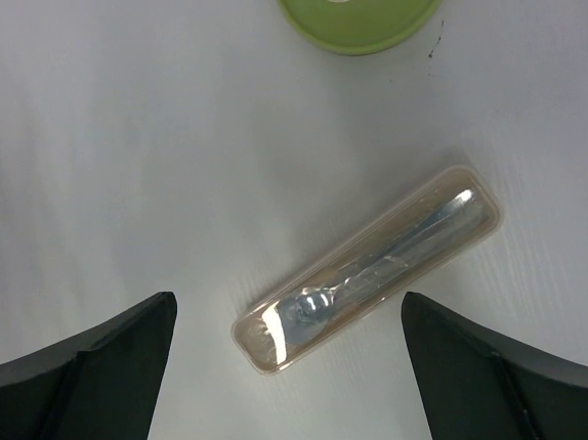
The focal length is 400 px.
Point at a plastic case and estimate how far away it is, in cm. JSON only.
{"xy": [453, 212], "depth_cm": 25.9}
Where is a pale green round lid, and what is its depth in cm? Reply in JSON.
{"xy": [352, 26], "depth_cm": 25.4}
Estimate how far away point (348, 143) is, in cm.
27.7
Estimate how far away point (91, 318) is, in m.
0.351
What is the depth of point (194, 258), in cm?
31.8
